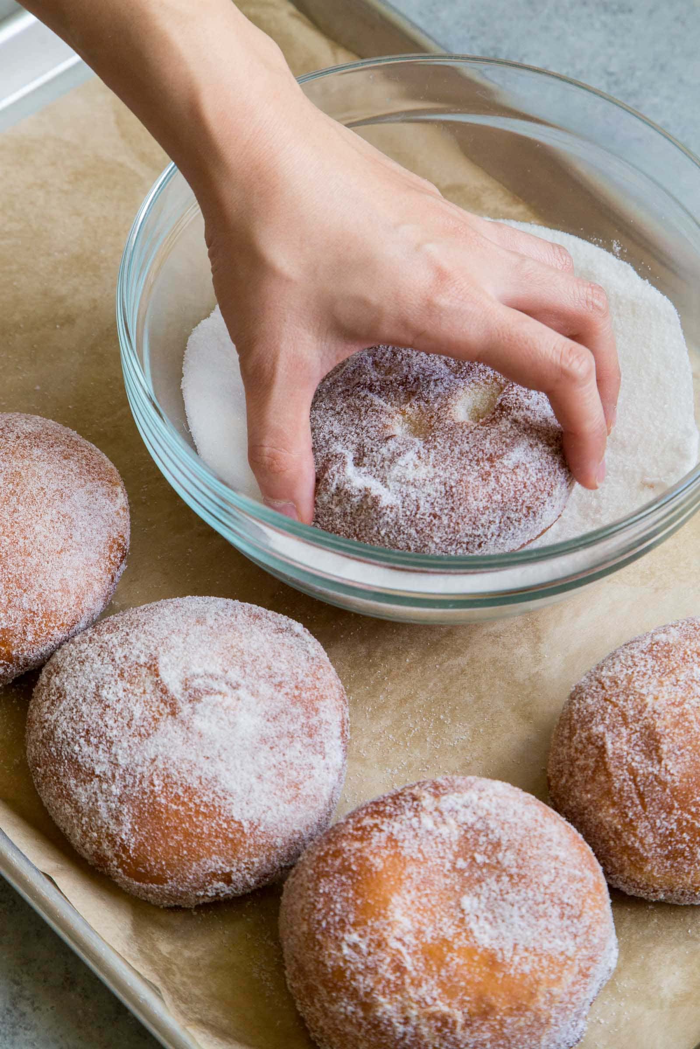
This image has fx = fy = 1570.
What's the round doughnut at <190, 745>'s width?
~88 mm
